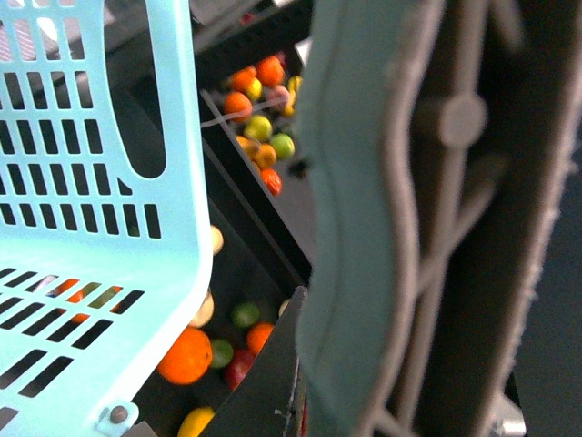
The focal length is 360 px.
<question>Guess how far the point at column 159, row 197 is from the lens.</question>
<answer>about 0.240 m</answer>
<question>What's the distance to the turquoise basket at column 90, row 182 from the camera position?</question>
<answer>about 0.251 m</answer>
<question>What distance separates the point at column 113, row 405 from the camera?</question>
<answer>about 0.160 m</answer>
